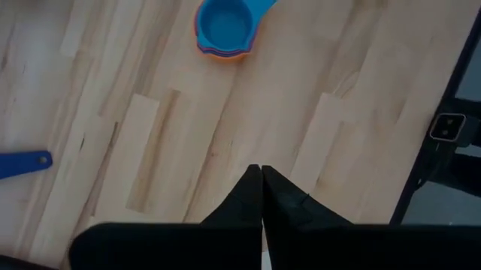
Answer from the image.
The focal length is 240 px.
Distance of the handle at x=19, y=163 from the lens?
35.2 cm
Which way is the handle at x=19, y=163 from the gripper, left or right?
left
